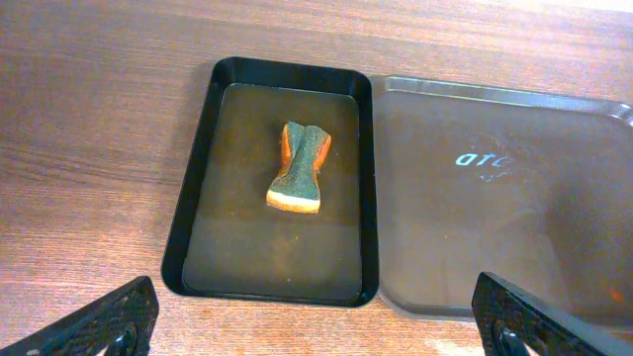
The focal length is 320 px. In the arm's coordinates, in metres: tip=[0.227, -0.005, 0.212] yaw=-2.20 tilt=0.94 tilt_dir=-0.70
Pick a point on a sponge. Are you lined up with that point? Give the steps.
Sponge: at (293, 194)
Going straight down, the gripper lands at: (289, 327)
Gap right in the picture ≈ -0.003 m
Gap up in the picture ≈ 0.119 m
Picture right, in the arm's axes = (cos(yaw), sin(yaw)) = (cos(-2.20), sin(-2.20)) = (-0.589, -0.808)
Picture up, in the arm's axes = (-sin(yaw), cos(yaw)) = (0.808, -0.589)
Move = gap right · picture right + gap up · picture up = -0.003 · (-0.589, -0.808) + 0.119 · (0.808, -0.589) = (0.098, -0.068) m
Target = tip + move = (0.227, -0.005) + (0.098, -0.068) = (0.325, -0.073) m
Distance to move = √(0.098² + (-0.068)²) = 0.119 m
Lined up (within 0.02 m)? 0.119 ≥ 0.02, so no
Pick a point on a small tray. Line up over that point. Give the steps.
Small tray: at (251, 251)
Going straight down, the gripper lands at: (289, 327)
Gap right in the picture ≈ -0.041 m
Gap up in the picture ≈ 0.068 m
Picture right, in the arm's axes = (cos(yaw), sin(yaw)) = (cos(-2.20), sin(-2.20)) = (-0.589, -0.808)
Picture up, in the arm's axes = (-sin(yaw), cos(yaw)) = (0.808, -0.589)
Move = gap right · picture right + gap up · picture up = -0.041 · (-0.589, -0.808) + 0.068 · (0.808, -0.589) = (0.079, -0.007) m
Target = tip + move = (0.227, -0.005) + (0.079, -0.007) = (0.306, -0.012) m
Distance to move = √(0.079² + (-0.007)²) = 0.079 m
Lined up before moving (within 0.02 m)? 0.079 ≥ 0.02, so no
